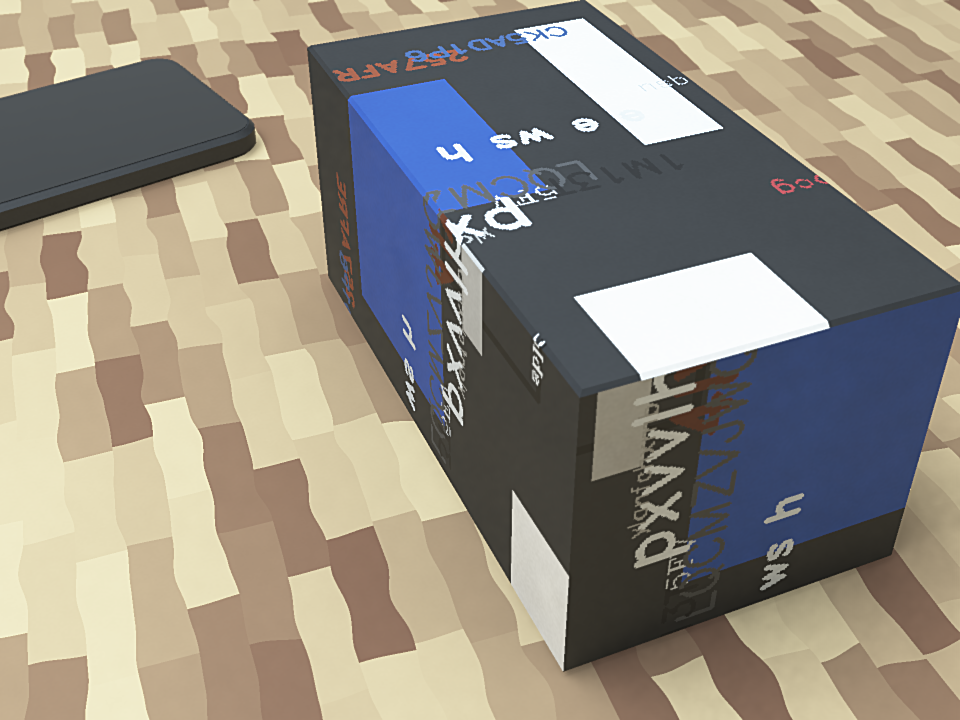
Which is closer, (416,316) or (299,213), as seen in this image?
(416,316)

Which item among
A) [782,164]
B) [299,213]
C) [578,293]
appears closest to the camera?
[578,293]

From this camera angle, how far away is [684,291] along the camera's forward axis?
20.3 cm

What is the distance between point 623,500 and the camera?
20.0 centimetres

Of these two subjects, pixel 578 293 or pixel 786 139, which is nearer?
pixel 578 293

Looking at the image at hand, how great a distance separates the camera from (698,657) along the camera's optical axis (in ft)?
0.73

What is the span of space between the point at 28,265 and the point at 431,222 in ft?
0.49

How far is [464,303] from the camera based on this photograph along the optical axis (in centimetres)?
22.2

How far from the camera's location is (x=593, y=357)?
7.42 inches

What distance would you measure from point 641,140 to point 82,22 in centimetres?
29.6

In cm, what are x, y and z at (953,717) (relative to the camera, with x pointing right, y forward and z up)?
(8.3, 21.4, -6.2)

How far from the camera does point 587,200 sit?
0.743ft

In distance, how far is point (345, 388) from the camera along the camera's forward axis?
0.941 ft

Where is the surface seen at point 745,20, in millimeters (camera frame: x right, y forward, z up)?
(100, 463, 128)

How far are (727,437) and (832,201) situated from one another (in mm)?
54

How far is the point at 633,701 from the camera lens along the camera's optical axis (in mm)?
217

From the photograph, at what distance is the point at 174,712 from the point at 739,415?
110 mm

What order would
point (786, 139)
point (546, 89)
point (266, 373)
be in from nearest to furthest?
point (546, 89) → point (266, 373) → point (786, 139)

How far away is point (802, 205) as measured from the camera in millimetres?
225

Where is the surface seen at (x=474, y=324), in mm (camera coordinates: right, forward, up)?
(-1, 219, 6)

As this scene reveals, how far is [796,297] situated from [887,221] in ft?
0.53

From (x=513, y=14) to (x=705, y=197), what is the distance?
3.74 inches
